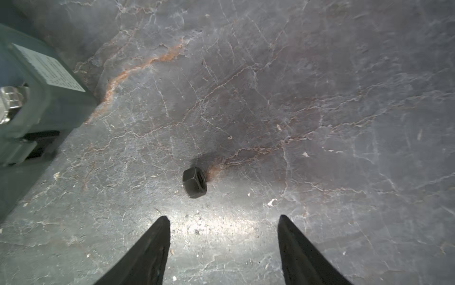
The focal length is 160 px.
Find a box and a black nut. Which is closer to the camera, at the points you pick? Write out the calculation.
Box: pixel (37, 98), depth ≈ 9.7 cm
Black nut: pixel (194, 182), depth ≈ 12.0 cm
Comparison: 9.7 < 12.0
Closer: box
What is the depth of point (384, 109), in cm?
12.3
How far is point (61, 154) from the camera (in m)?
0.150
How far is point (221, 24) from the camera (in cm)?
12.9
